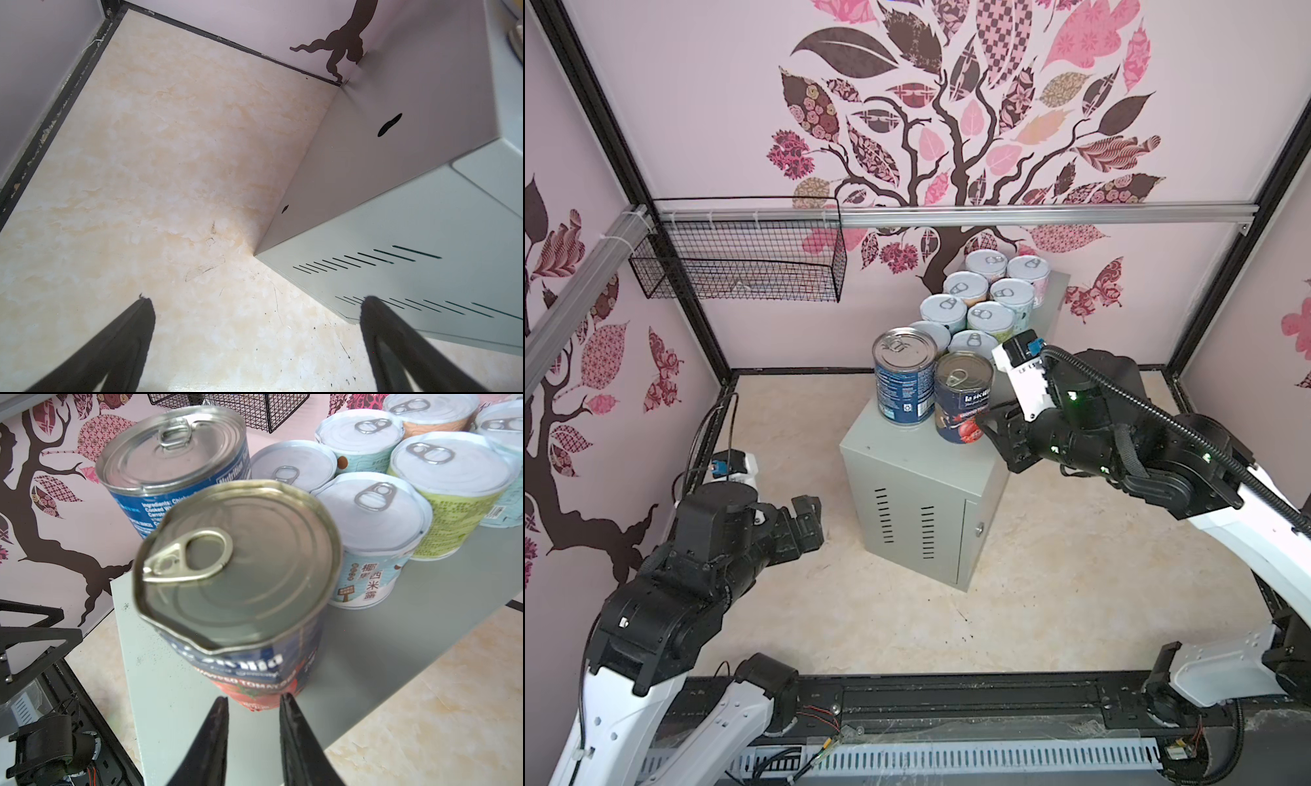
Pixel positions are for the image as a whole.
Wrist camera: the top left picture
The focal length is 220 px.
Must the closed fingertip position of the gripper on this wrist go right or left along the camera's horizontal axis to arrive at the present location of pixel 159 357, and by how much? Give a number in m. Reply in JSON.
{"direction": "left", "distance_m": 0.137}

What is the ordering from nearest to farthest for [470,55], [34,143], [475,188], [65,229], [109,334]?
[109,334]
[475,188]
[470,55]
[65,229]
[34,143]

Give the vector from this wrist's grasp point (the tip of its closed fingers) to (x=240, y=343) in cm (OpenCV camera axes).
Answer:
(-2.9, 16.4, 24.9)

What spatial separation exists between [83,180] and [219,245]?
0.244m

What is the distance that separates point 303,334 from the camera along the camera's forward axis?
0.379 m

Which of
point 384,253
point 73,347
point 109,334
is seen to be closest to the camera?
point 109,334

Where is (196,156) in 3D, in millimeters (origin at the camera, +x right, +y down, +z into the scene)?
(-126, -74, 425)

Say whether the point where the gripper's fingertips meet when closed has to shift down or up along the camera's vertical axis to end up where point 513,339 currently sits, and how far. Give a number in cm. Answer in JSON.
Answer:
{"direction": "down", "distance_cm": 6.3}

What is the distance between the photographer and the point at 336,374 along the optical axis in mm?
375

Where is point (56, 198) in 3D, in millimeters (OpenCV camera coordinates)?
(-316, 3, 329)

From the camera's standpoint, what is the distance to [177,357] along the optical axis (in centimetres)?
31.5

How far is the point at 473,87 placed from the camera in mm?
116

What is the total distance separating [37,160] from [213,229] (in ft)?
1.018

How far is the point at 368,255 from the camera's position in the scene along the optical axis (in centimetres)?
20.4

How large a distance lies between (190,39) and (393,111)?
0.528m

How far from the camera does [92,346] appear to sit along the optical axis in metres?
0.066

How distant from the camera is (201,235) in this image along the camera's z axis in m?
0.379

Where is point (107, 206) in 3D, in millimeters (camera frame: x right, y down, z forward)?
(-250, 16, 347)

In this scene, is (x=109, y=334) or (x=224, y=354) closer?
(x=109, y=334)

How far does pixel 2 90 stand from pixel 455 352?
0.912 meters

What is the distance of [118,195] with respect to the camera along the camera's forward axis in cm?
35.8

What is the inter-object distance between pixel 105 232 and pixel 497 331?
46.5 cm

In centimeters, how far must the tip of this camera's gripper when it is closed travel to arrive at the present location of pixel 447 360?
6.4

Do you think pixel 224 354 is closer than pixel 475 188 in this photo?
No

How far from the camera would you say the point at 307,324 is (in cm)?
38.6

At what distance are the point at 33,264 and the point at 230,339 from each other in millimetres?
294

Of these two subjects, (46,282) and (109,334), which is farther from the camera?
(46,282)
